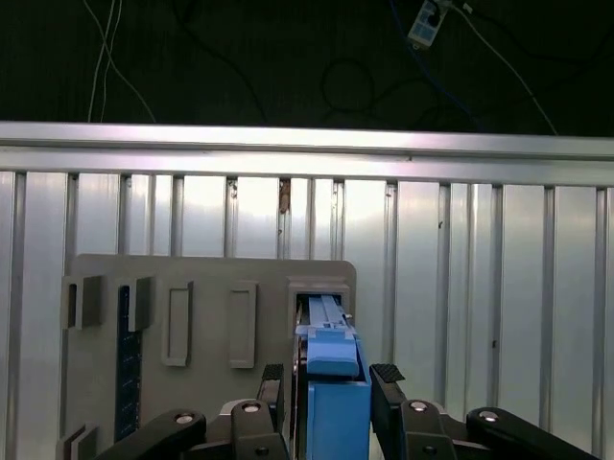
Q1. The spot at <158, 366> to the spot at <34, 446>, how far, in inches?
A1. The direct distance between the spot at <158, 366> and the spot at <34, 446> works out to 4.5in.

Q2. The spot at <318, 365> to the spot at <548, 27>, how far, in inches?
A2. The direct distance between the spot at <318, 365> and the spot at <548, 27> works out to 55.2in.

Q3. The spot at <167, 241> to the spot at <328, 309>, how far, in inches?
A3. The direct distance between the spot at <167, 241> and the spot at <328, 309> works out to 5.8in.

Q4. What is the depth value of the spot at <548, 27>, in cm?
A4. The camera sees the spot at <548, 27> at a depth of 112.6cm.

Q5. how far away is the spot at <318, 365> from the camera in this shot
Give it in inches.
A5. Relative to the camera, the spot at <318, 365> sits at a depth of 4.9in.

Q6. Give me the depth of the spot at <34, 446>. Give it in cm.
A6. From the lens, the spot at <34, 446> is about 28.1cm away.

